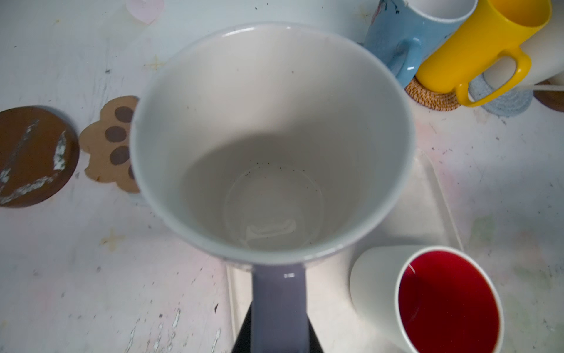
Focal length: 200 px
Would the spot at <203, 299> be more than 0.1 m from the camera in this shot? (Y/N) Y.
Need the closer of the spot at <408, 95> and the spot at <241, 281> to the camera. The spot at <241, 281>.
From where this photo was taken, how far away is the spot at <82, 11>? Approx. 0.269 m.
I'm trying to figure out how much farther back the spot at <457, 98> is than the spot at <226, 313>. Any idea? Approx. 0.059 m.
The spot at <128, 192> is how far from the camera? Approx. 0.222 m.
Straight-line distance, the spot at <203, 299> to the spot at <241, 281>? Approx. 0.041 m.
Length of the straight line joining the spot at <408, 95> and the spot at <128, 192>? Approx. 0.388 m.
